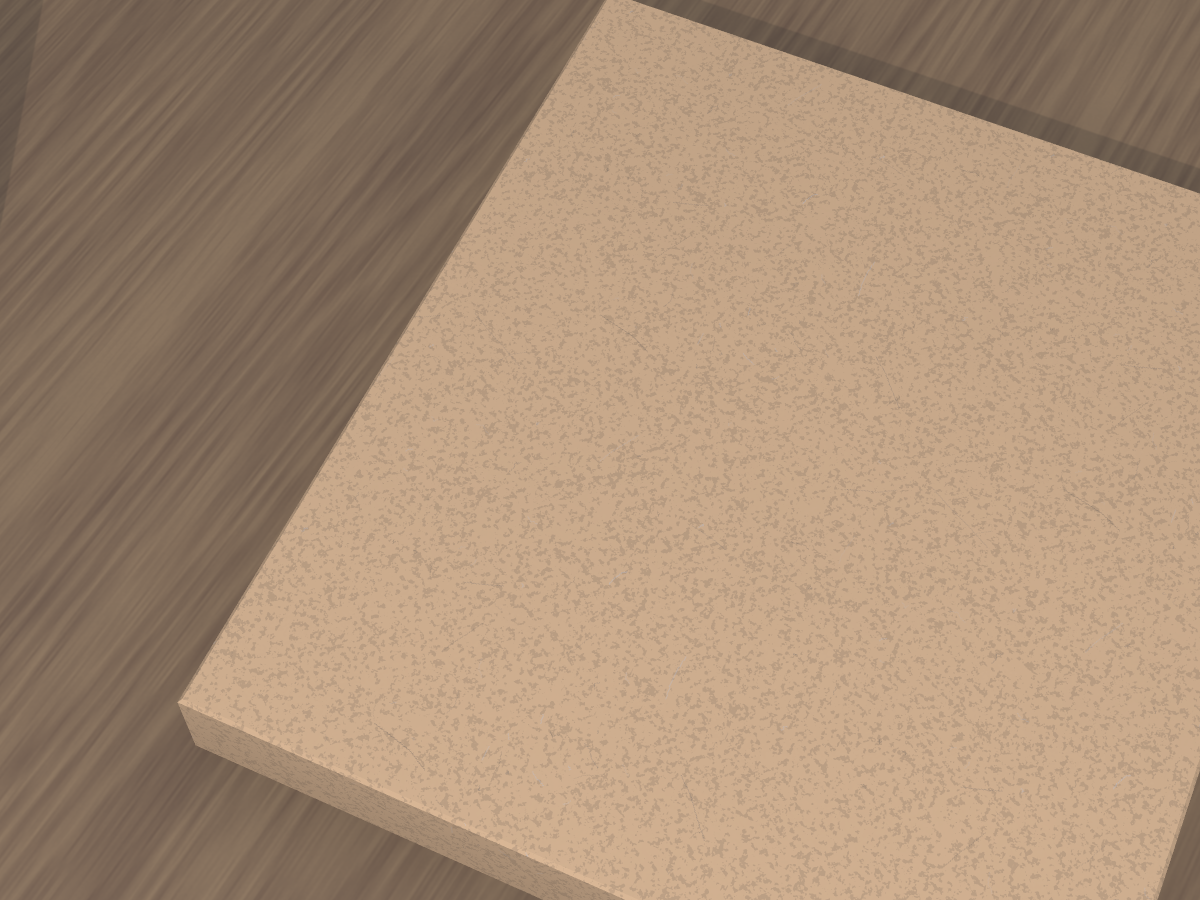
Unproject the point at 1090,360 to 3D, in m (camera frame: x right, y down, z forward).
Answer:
(0.107, -0.019, 0.452)

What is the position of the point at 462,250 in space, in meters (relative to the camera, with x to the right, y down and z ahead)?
(-0.031, -0.045, 0.467)

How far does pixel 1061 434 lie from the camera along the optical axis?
0.442 m

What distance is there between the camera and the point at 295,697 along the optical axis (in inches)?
16.16

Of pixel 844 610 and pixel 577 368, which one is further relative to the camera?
pixel 577 368

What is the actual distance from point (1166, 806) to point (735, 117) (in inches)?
7.37

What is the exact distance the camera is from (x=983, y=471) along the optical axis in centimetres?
43.7

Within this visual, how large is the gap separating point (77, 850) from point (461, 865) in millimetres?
78

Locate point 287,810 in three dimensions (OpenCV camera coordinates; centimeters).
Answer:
(-6.4, 7.3, 42.3)

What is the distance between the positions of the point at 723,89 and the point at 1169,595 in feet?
0.523

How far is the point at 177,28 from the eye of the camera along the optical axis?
531 mm

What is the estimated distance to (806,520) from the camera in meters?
0.431

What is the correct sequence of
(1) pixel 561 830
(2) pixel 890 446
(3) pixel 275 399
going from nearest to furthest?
(1) pixel 561 830 → (2) pixel 890 446 → (3) pixel 275 399

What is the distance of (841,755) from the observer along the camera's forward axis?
1.327 ft

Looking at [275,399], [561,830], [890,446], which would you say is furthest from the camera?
[275,399]

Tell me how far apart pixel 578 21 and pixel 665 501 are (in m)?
0.157

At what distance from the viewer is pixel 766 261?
46.5 cm

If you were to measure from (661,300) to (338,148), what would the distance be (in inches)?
4.02

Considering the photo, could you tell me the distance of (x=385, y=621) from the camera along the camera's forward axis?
0.419m

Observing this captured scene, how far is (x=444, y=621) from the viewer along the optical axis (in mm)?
419

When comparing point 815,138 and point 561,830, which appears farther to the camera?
point 815,138

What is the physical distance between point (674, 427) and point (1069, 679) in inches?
3.82
